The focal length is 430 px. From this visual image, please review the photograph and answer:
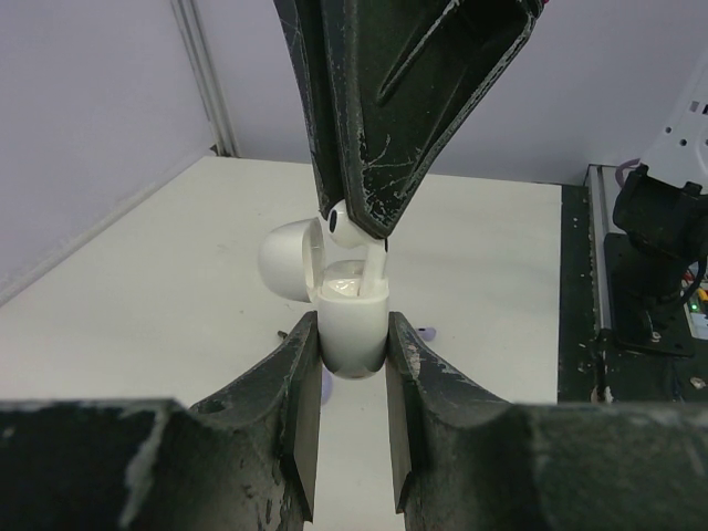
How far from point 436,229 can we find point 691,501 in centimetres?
60.7

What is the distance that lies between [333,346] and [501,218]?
22.37 inches

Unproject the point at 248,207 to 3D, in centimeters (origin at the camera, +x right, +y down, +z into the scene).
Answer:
(-18.9, -9.6, 72.6)

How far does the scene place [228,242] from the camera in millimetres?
649

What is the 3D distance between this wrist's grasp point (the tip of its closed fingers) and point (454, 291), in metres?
0.393

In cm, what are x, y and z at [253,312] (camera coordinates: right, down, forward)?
(-13.1, 5.8, 52.7)

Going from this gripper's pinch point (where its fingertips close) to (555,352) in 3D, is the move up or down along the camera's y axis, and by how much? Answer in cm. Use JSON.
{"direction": "down", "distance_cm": 7.1}

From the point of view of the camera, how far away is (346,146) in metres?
0.116

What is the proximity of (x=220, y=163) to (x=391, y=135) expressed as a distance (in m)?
0.830

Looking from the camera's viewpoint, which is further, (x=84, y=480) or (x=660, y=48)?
(x=660, y=48)

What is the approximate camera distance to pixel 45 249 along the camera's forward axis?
633 millimetres

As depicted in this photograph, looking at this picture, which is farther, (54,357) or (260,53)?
(260,53)

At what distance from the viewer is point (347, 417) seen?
405mm

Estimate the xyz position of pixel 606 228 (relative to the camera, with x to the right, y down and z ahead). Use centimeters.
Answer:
(34.1, -5.0, 59.4)

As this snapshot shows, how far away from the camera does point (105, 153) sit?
701mm

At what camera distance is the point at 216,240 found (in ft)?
2.157

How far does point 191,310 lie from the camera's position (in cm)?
53.9

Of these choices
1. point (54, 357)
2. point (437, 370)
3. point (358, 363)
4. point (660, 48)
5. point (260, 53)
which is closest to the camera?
point (437, 370)

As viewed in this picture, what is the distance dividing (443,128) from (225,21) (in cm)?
82.2

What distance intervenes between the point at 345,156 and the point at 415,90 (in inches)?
1.10

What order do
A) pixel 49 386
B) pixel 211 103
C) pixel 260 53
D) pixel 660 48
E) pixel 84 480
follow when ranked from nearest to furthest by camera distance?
pixel 84 480 < pixel 49 386 < pixel 660 48 < pixel 260 53 < pixel 211 103

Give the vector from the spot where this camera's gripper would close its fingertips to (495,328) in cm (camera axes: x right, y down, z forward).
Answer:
(15.0, 5.1, 32.5)

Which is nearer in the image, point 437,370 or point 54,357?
point 437,370

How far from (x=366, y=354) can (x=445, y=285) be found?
42.8cm

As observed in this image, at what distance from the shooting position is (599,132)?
695 mm

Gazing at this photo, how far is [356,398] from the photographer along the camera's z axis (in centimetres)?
41.9

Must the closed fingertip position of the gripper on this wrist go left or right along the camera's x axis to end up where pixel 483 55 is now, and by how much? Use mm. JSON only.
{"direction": "right", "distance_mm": 39}
